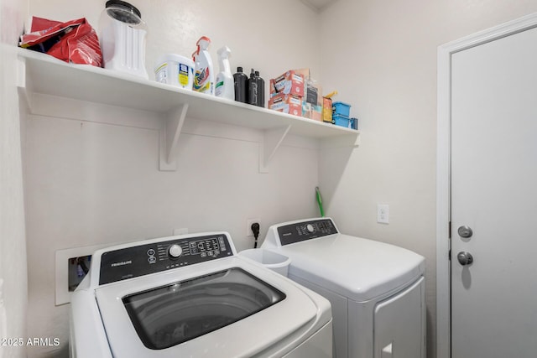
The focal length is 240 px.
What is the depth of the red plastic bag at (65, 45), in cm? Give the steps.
Edges: (19, 42), (102, 53)
Real size ≈ 28.0 cm
Apparent size = sqrt((102 - 19)^2 + (53 - 42)^2) = 84 px
Distance = focal length * real size / apparent size = 240 * 28.0 / 84 = 80.0 cm
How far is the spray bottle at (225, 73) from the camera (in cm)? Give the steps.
Edges: (225, 46), (225, 98)
Real size ≈ 26.5 cm
Apparent size = 98 - 46 = 52 px
Distance = focal length * real size / apparent size = 240 * 26.5 / 52 = 122.3 cm
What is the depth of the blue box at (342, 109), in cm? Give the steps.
Edges: (332, 109), (350, 109)
Real size ≈ 13.0 cm
Apparent size = 350 - 332 = 18 px
Distance = focal length * real size / apparent size = 240 * 13.0 / 18 = 173.3 cm
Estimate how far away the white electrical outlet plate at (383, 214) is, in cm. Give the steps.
Edges: (383, 204), (382, 223)
Real size ≈ 14.0 cm
Apparent size = sqrt((383 - 382)^2 + (223 - 204)^2) = 19 px
Distance = focal length * real size / apparent size = 240 * 14.0 / 19 = 176.8 cm
